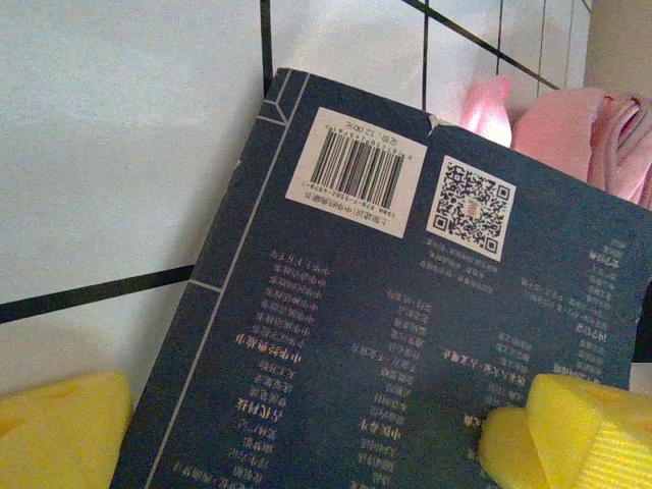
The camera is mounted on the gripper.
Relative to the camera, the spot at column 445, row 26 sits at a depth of 20.3 centimetres.
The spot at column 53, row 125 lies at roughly 8.2 centimetres from the camera.
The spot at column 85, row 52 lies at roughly 8.5 centimetres from the camera.
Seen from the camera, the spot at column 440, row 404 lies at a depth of 10.4 centimetres.
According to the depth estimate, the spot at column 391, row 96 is 17.3 centimetres from the camera.
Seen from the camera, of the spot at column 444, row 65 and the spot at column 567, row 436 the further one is the spot at column 444, row 65.
